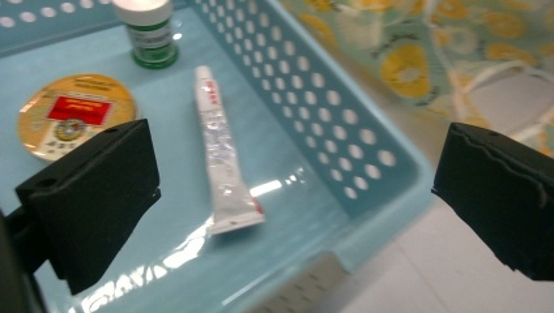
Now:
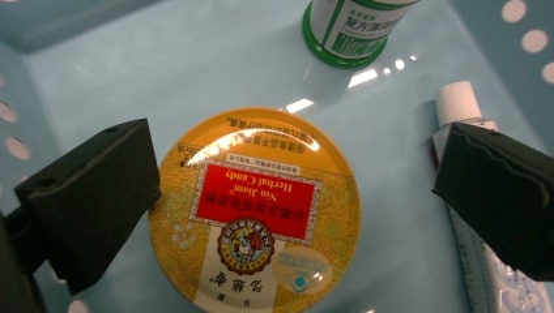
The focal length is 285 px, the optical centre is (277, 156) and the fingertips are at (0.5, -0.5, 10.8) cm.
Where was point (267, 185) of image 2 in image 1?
[88, 104]
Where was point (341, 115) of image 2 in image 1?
[150, 89]
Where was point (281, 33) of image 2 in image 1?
[118, 56]
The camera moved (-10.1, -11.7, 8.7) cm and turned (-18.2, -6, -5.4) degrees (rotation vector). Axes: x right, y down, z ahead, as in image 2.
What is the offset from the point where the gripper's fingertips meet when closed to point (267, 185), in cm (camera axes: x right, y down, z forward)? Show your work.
In image 1: (88, 104)
Lens distortion: small
Corrected for the turn = (88, 104) rotated by (18.2, 6, 5.4) degrees = (119, -10)
Disparity in y = -10 - 185 = -195 px
Pixels from centre = -10 - 156 = -166 px
Depth = (focal length · move down - pixels from centre · move ahead) / disparity = (285 · (-11.7) - (-166) · 8.7) / (-195) = (-3334.5 - (-1444.2)) / (-195) = -1890.3 / (-195) = 9.7 cm
Right of the camera = (x - centre x) · depth / focal length = (267 - 277) · 9.7 / 285 = -0.3 cm
Down from the camera = (y - centre y) · depth / focal length = (185 - 156) · 9.7 / 285 = 1.0 cm
Offset = (right, down, depth) - fingertips = (-0.3, 1.0, 9.7) - (0.5, -0.5, 10.8) = (-0.8, 1.5, -1.1) cm
Is that point where the fingertips would close? maybe
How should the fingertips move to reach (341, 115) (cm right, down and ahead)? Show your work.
In image 1: (150, 89)
Lens distortion: small
Corrected for the turn = (150, 89) rotated by (18.2, 6, 5.4) degrees = (181, -25)
Disparity in x = 181 - 341 = -160 px
Pixels from centre = 181 - 277 = -96 px
Depth = (focal length · move right - pixels from centre · move ahead) / disparity = (285 · (-10.1) - (-96) · 8.7) / (-160) = (-2878.5 - (-835.2)) / (-160) = -2043.3 / (-160) = 12.8 cm
Right of the camera = (x - centre x) · depth / focal length = (341 - 277) · 12.8 / 285 = 2.9 cm
Down from the camera = (y - centre y) · depth / focal length = (115 - 156) · 12.8 / 285 = -1.8 cm
Offset = (right, down, depth) - fingertips = (2.9, -1.8, 12.8) - (0.5, -0.5, 10.8) = (2.4, -1.3, 2.0) cm
Is that point where the fingertips would close? no
